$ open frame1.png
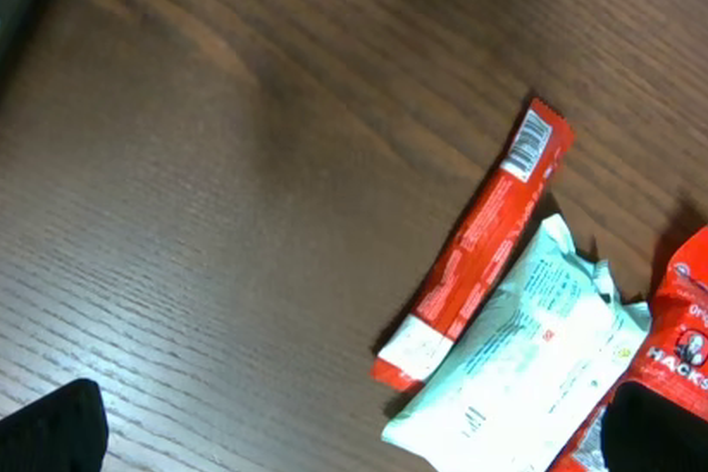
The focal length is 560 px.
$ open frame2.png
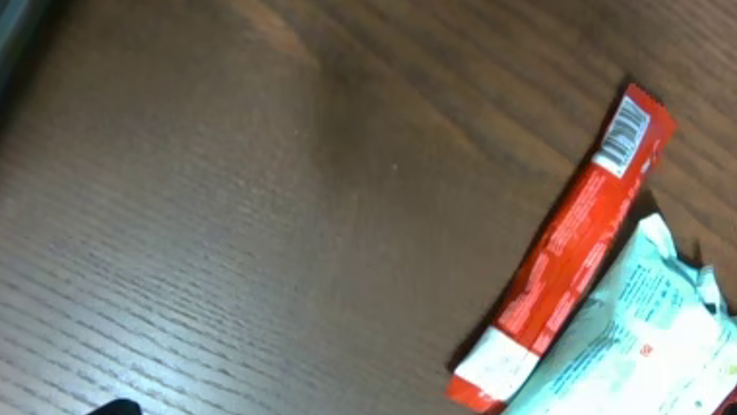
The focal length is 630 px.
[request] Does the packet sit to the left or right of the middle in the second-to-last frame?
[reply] Right
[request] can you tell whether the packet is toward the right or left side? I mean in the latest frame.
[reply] Right
